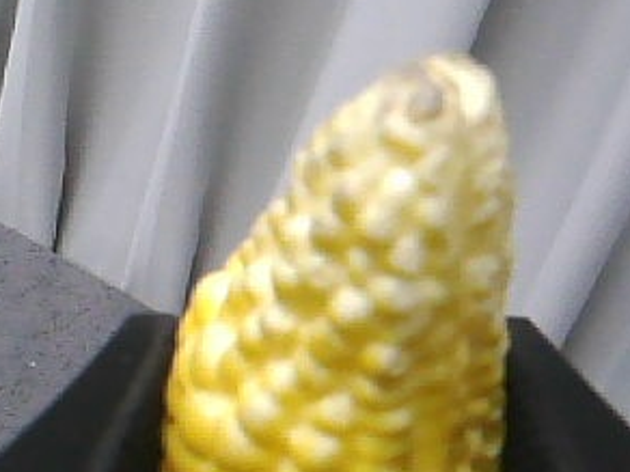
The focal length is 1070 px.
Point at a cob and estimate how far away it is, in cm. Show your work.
Pixel: (335, 397)
Edges: (174, 354), (501, 387)
Apparent size = √((501 - 174)² + (387 - 354)²) = 329 px
Actual size ≈ 3.0 cm
Distance = focal length × actual size / apparent size = 1070 × 3.0 / 329 = 9.8 cm
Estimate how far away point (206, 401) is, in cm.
9.5
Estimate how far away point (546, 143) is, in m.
0.64
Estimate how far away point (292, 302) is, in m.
0.09
